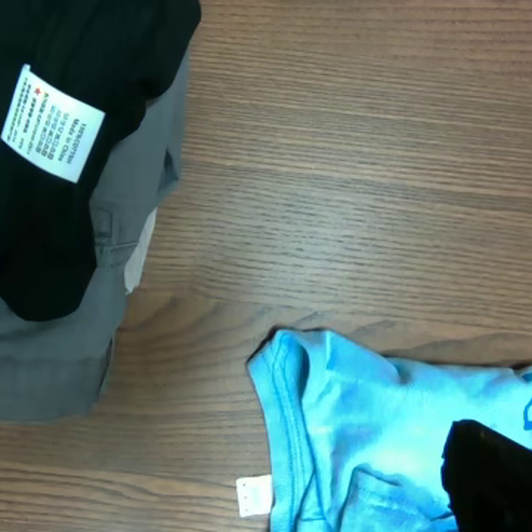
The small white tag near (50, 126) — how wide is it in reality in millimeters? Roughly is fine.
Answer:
30 mm
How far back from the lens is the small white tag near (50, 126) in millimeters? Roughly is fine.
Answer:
153 mm
